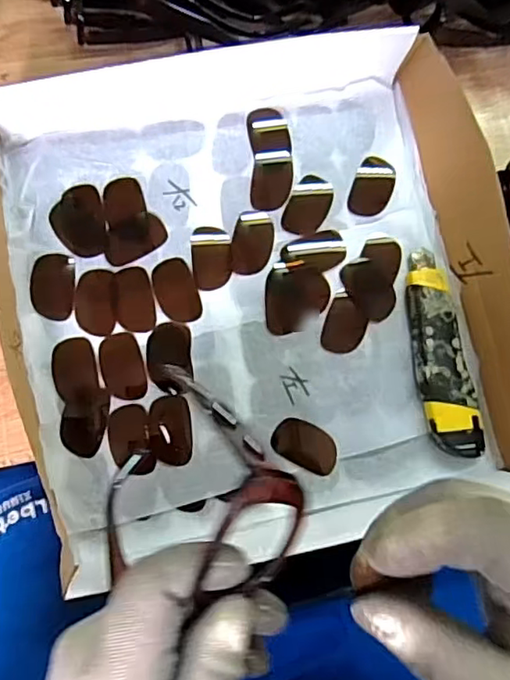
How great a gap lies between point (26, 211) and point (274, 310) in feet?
0.660

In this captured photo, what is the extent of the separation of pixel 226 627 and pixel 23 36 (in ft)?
1.559

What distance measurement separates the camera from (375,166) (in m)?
0.491

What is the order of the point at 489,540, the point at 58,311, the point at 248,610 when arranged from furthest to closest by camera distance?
the point at 58,311 → the point at 248,610 → the point at 489,540

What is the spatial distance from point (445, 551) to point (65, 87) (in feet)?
1.363

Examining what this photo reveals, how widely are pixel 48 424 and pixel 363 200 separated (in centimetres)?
29.7

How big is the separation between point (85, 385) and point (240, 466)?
129 millimetres

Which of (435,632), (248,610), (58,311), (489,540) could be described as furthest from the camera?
(58,311)

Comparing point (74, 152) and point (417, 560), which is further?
point (74, 152)

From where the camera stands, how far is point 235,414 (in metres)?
0.447

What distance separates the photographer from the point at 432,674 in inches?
8.45

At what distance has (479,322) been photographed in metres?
0.471

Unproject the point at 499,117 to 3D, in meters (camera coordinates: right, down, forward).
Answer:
(0.210, -0.192, 0.535)

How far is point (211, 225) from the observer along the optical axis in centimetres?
46.8

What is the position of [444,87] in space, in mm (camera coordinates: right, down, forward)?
(139, -187, 457)

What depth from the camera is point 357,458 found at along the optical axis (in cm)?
45.1

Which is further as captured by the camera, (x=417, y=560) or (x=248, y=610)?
(x=248, y=610)

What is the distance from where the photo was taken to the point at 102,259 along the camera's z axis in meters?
0.449

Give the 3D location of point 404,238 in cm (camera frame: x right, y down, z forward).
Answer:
(11.7, -8.0, 48.4)

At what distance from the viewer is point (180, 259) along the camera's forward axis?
45.7 centimetres

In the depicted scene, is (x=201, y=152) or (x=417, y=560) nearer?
(x=417, y=560)

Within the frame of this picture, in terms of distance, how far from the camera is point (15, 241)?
0.429 meters

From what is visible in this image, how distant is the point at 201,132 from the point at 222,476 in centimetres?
26.8
